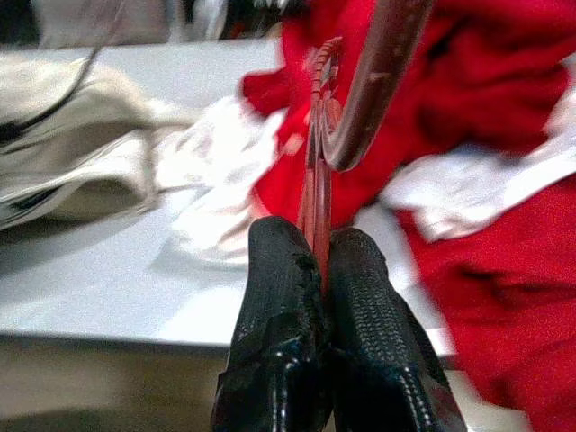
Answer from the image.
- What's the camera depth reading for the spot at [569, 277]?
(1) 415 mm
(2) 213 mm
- (2)
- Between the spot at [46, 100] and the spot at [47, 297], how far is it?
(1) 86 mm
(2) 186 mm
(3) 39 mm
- (2)
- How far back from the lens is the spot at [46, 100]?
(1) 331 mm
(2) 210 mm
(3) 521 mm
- (1)
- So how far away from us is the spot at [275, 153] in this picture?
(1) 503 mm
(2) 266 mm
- (2)
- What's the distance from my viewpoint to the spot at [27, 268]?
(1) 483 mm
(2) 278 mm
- (2)
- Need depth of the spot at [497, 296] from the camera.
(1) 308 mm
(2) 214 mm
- (2)
